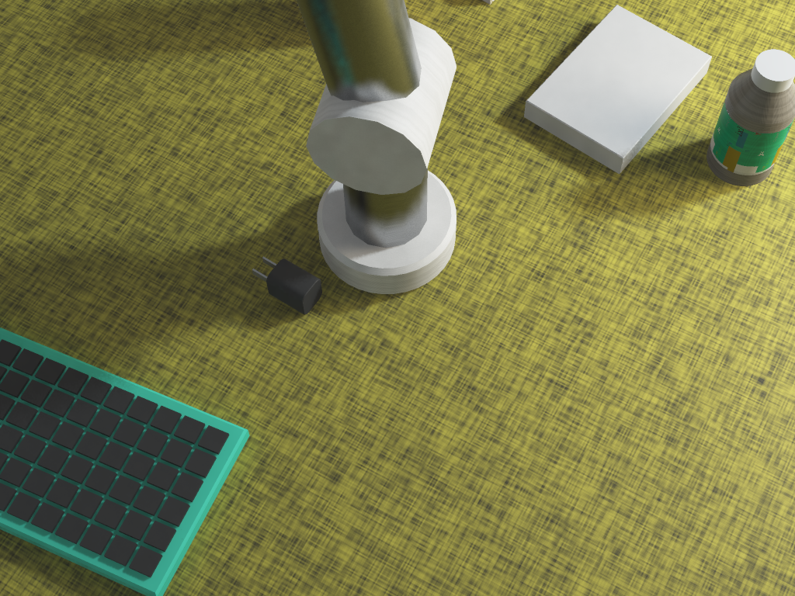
**Guess how far the bottle at (754, 120) is from the lens. No need to be exact.**
0.90 m

**does the box at (617, 88) sit closer to the lens than the surface at (151, 482) does
Return a boolean.**
false

**I'd like the distance from the camera to the charger at (292, 285). No need to be exact.**
0.89 m

**depth of the surface at (67, 471)
No need to be exact.**
0.84 m

**Please tell me whether the surface at (623, 12) or the surface at (563, 489) is farther from the camera.**
the surface at (623, 12)

**Report the depth value at the surface at (614, 65). No need to be exact.**
1.00 m

**How far is the box at (617, 88) away from the bottle at (754, 120)? No need to be exact.**
0.13 m

**If you measured straight from the surface at (614, 65) to the charger at (292, 285) with a ruler, what would you get? No need to be exact.**
0.33 m

